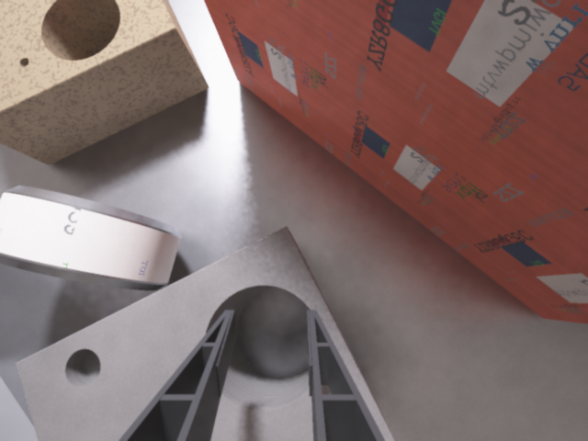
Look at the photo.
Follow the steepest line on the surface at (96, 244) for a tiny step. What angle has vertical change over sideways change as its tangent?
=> about 39 deg
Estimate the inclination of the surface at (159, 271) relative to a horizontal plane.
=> about 85 deg
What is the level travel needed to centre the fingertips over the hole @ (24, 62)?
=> about 19.8 centimetres
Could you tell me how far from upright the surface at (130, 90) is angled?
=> about 0 deg
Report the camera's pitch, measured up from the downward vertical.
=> about 12 deg
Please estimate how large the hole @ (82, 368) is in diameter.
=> about 1.7 centimetres
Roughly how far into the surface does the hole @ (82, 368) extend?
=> about 1.3 centimetres
